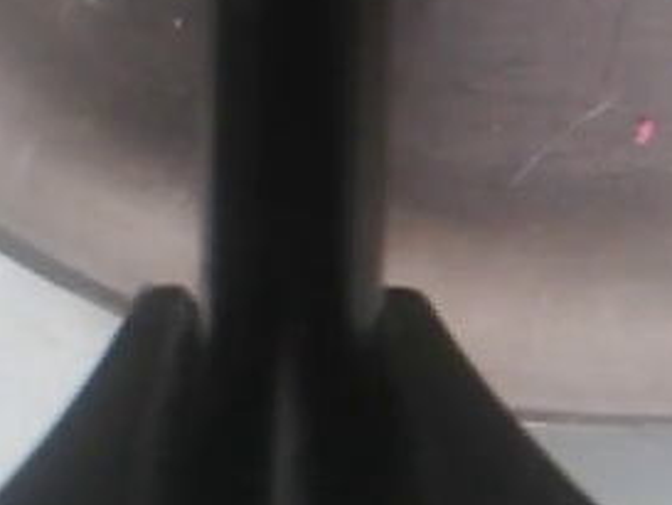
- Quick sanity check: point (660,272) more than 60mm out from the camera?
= yes
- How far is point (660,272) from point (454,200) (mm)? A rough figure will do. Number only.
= 27
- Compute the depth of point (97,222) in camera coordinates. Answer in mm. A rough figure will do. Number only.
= 150
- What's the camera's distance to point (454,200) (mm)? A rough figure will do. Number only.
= 153
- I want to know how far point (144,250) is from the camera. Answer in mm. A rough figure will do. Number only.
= 151
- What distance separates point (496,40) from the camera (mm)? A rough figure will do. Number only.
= 146
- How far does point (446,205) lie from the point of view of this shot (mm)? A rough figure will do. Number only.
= 153
